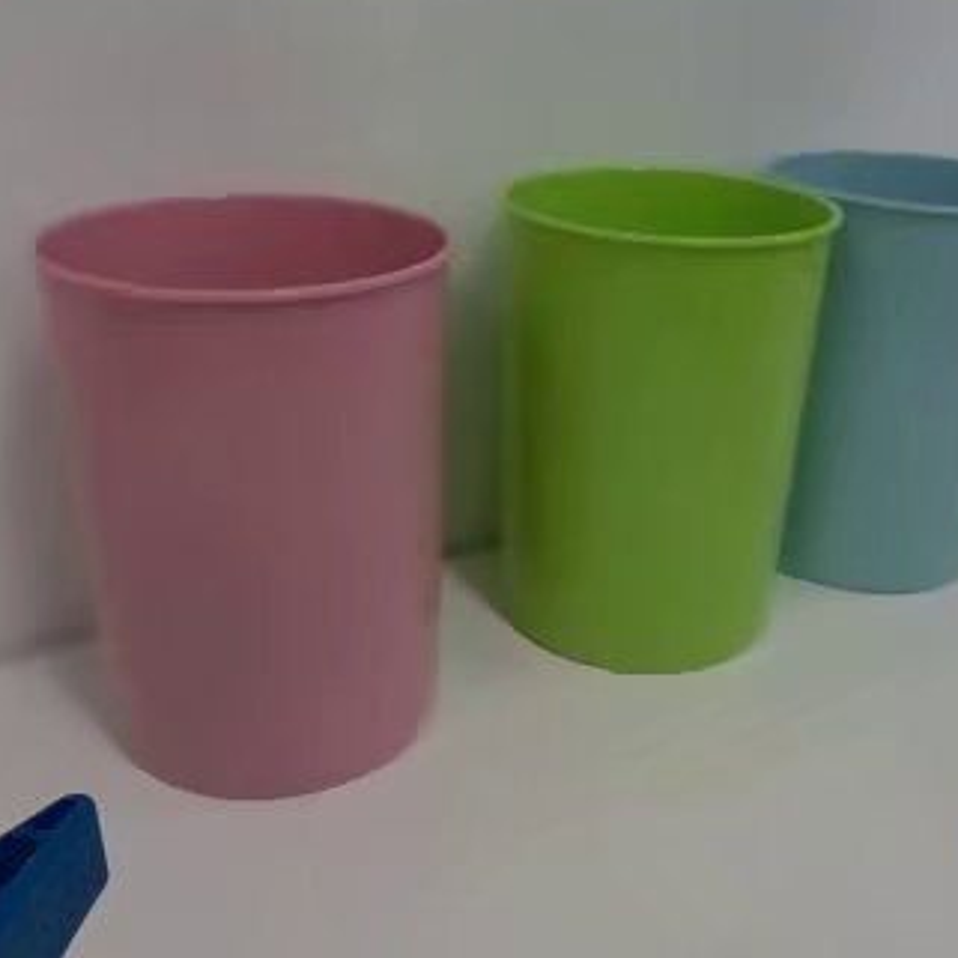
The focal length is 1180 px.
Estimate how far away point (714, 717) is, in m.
0.566
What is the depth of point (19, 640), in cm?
58.7
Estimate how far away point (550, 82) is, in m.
0.606
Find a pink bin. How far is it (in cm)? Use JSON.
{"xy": [252, 490], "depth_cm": 43.6}
